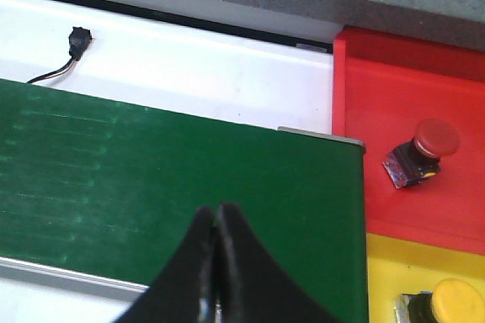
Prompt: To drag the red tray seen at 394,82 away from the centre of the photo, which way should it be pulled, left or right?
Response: Right

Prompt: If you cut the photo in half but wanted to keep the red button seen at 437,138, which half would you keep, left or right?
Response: Right

